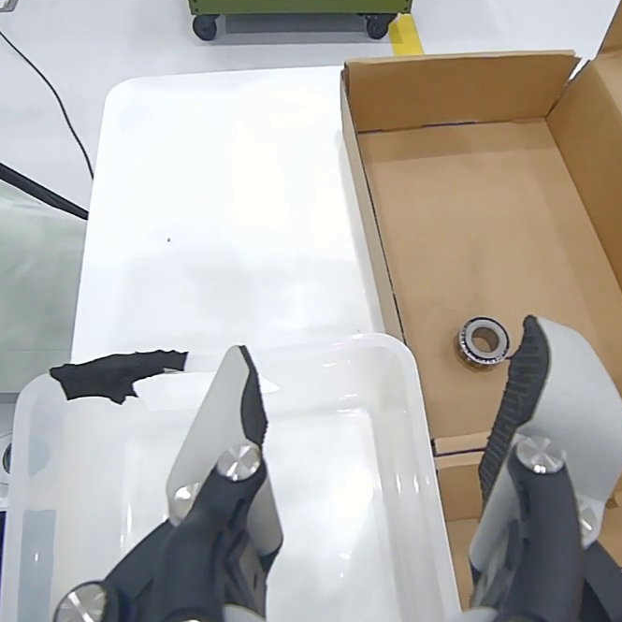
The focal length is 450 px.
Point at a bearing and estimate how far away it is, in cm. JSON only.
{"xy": [482, 338], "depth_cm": 33.6}
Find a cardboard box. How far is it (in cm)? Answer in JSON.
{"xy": [520, 211], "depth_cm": 38.4}
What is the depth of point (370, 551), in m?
0.280
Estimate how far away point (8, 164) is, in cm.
109.0
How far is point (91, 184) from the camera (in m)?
1.086
